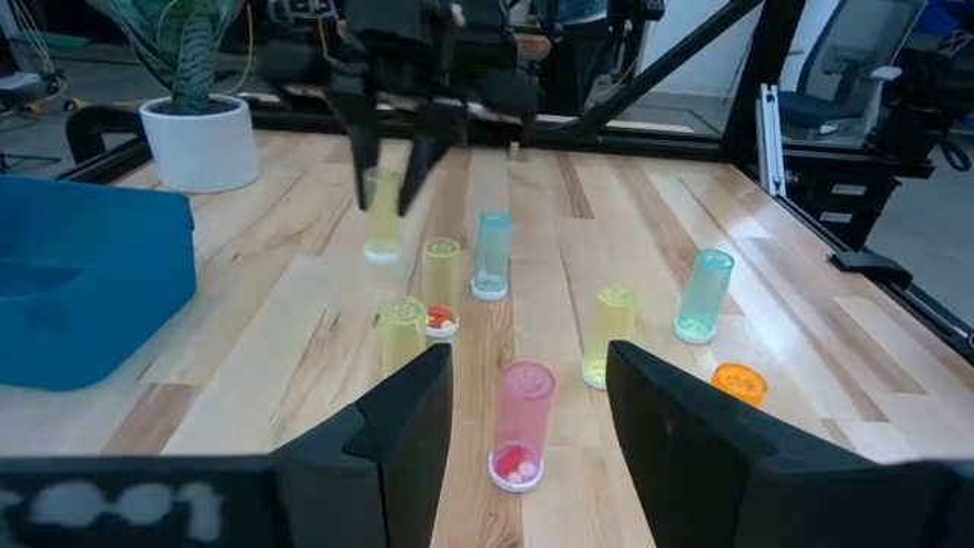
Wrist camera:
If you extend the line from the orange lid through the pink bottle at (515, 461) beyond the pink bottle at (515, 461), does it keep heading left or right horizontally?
left

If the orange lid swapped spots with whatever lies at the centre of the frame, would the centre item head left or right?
right

